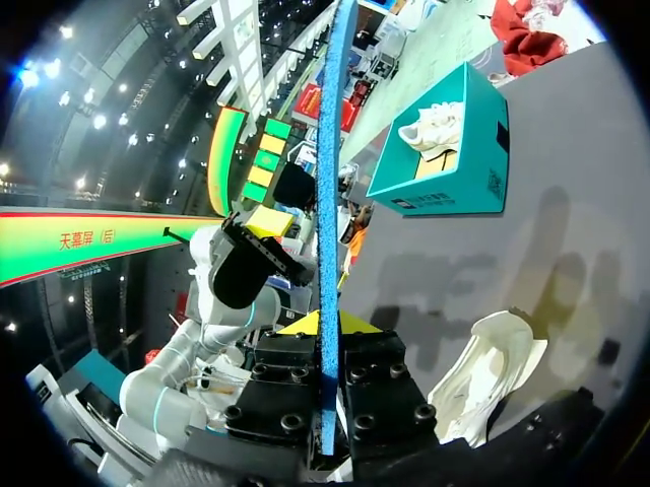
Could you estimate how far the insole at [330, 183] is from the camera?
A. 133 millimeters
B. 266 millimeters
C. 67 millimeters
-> C.
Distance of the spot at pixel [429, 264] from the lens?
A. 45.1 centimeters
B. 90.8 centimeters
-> A.
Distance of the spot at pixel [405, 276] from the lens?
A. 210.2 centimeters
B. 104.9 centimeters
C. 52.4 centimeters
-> C.
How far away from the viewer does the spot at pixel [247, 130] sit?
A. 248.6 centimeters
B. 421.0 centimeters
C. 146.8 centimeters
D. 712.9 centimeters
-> D.
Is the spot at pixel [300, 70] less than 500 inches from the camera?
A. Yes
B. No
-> A.
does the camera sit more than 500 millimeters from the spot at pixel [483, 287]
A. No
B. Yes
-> A.
